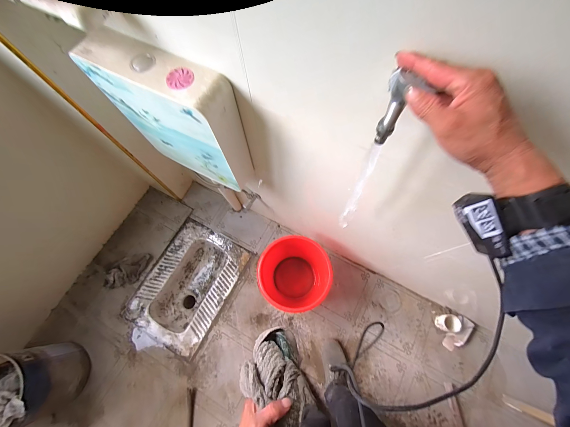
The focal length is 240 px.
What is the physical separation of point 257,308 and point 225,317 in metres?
0.157

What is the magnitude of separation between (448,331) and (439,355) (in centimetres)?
11.4

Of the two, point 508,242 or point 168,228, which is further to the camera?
point 168,228

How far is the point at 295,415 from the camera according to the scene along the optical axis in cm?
41.3

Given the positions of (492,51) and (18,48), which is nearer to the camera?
(492,51)

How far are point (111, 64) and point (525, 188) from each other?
0.733 m

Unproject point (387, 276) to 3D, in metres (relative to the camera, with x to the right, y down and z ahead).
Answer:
(0.500, 0.306, 1.181)

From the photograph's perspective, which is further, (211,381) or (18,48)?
(211,381)

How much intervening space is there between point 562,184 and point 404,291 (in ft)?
3.600

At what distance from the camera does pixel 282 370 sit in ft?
1.435

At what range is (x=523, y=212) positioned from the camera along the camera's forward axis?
238mm

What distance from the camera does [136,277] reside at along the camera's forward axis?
122.9 cm

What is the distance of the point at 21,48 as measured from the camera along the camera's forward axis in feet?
1.934

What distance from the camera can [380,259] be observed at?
1114 millimetres

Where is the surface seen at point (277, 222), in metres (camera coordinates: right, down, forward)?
(-0.040, 0.048, 1.320)

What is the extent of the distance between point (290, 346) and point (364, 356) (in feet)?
2.578

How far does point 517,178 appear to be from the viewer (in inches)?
9.14

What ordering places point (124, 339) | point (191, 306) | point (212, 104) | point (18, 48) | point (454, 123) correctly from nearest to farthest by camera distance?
point (454, 123) < point (212, 104) < point (18, 48) < point (124, 339) < point (191, 306)

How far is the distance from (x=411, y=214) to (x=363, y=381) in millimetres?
851

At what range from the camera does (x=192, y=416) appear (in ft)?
3.334

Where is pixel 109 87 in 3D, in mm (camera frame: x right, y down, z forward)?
(-431, -311, 598)

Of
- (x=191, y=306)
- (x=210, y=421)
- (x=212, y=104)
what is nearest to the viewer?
(x=212, y=104)

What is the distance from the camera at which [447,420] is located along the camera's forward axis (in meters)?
0.994
